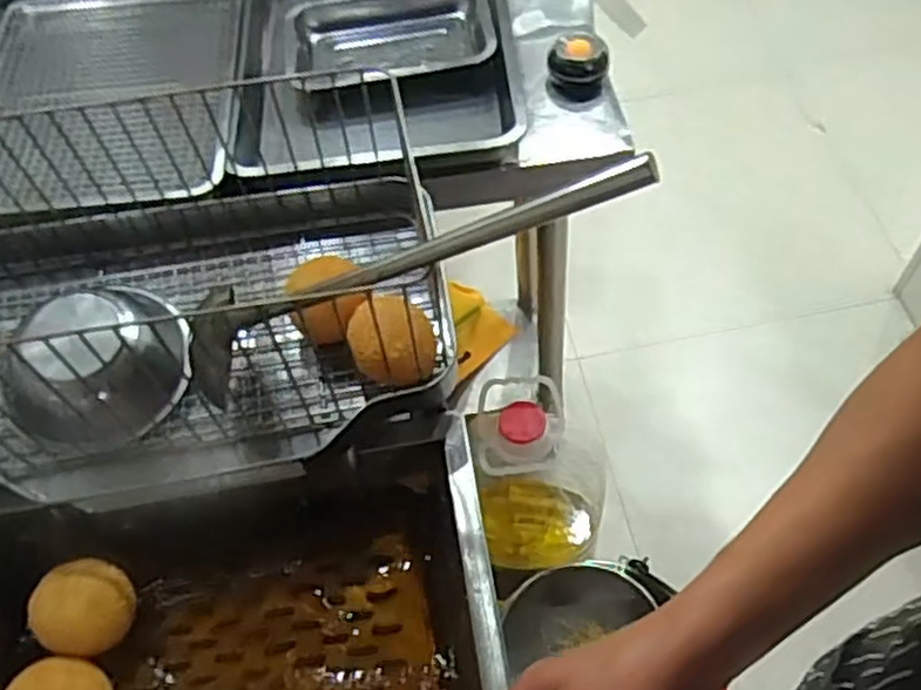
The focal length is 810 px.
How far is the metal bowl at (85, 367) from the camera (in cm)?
72.9
